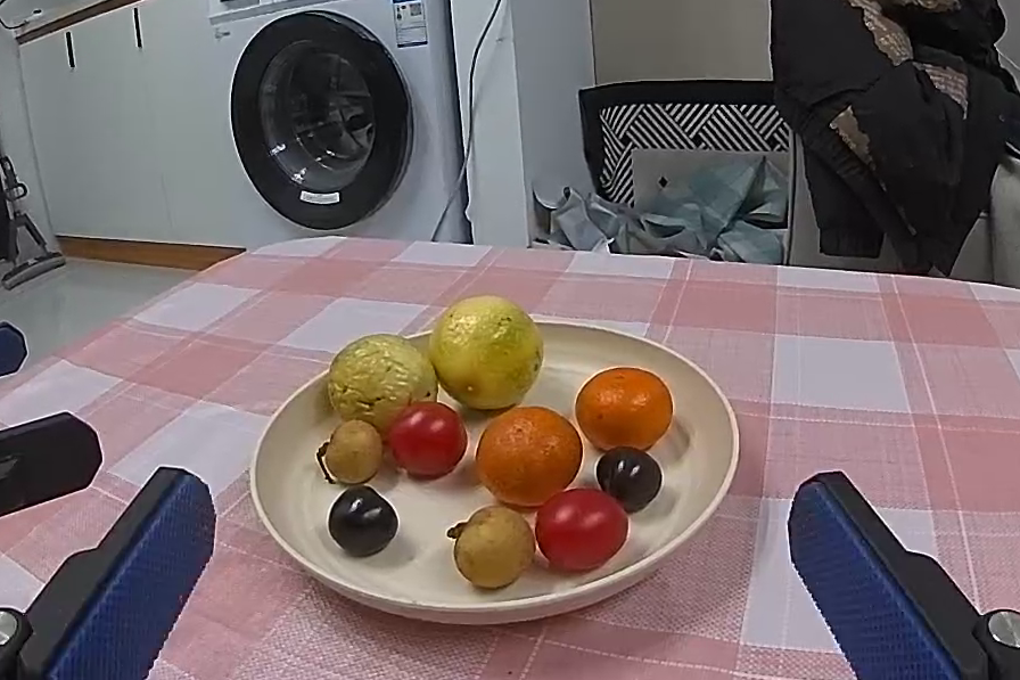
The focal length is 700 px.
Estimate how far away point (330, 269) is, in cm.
55.3
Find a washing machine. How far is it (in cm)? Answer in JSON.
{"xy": [332, 37], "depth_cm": 136.8}
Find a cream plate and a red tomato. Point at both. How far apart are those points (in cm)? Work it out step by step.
Cream plate: at (414, 576), depth ≈ 23.1 cm
Red tomato: at (580, 525), depth ≈ 21.6 cm
Difference across the image ≈ 6.2 cm
Depth difference = 23.1 - 21.6 = 1.5 cm
Distance = √(difference across the image² + depth difference²) = √(6.2² + 1.5²) = 6.4 cm
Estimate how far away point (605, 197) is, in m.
1.849
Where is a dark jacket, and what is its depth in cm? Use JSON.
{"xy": [896, 93], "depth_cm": 76.7}
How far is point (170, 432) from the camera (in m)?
0.337
